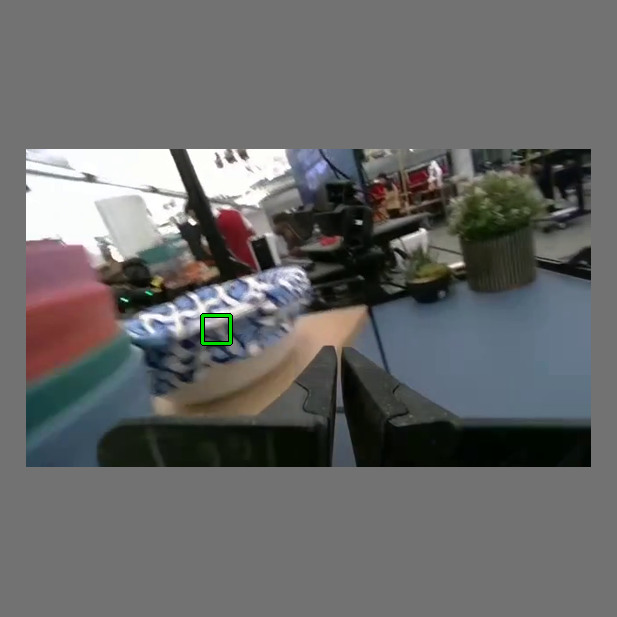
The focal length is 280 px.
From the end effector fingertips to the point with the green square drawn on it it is 0.10m.
